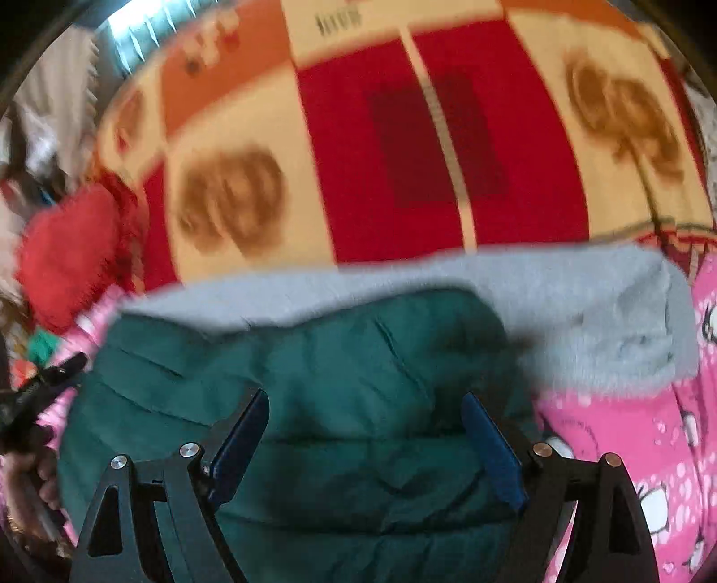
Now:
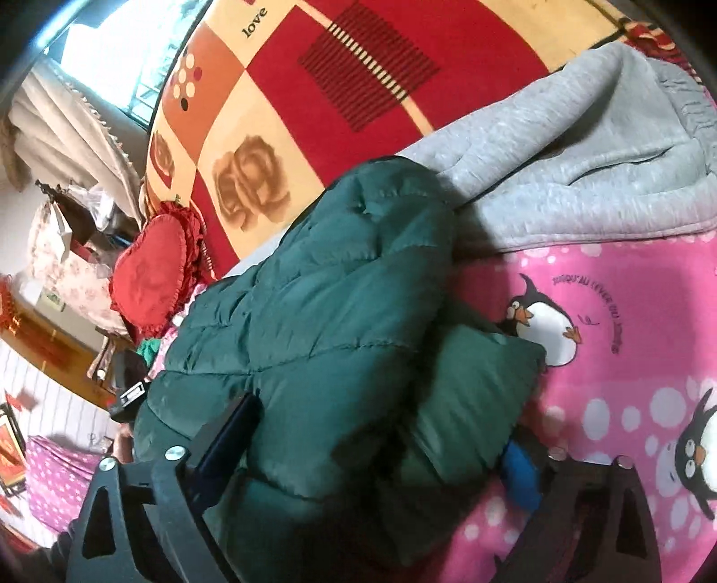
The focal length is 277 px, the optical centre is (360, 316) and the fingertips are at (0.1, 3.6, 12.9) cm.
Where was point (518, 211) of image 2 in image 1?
[552, 367]
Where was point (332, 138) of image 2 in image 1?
[365, 201]
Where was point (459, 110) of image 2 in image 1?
[507, 237]
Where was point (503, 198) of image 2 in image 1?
[542, 353]
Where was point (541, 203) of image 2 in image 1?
[569, 367]
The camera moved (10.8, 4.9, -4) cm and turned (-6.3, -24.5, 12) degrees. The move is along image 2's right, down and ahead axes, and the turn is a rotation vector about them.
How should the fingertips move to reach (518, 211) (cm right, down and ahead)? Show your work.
Match in image 1: (552, 367)
Lens distortion: too large to triangulate
Estimated depth ~ 13.7 cm
Right of the camera ~ 9.4 cm
Down from the camera ~ -6.3 cm
Offset = (right, down, depth) - fingertips = (9.4, -6.3, 13.7) - (0.1, 3.6, 12.9) = (9.3, -9.9, 0.8) cm
Between the fingers? no
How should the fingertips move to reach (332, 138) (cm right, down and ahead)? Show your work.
Match in image 1: (365, 201)
Lens distortion: large, but it has little effect on this depth
Corrected for the turn = (365, 201) rotated by (6.3, 24.5, -12) degrees = (463, 139)
Parallax in x = 463 - 332 = 131 px
Pixels from centre = 463 - 360 = 103 px
Depth = (focal length * move right - pixels from centre * move ahead) / parallax = (277 * 10.8 - 103 * (-4)) / 131 = (2991.6 - (-412)) / 131 = 3403.6 / 131 = 26.0 cm
Right of the camera ~ -3.1 cm
Down from the camera ~ -19.8 cm
Offset = (right, down, depth) - fingertips = (-3.1, -19.8, 26.0) - (0.1, 3.6, 12.9) = (-3.2, -23.4, 13.1) cm
Between the fingers? no
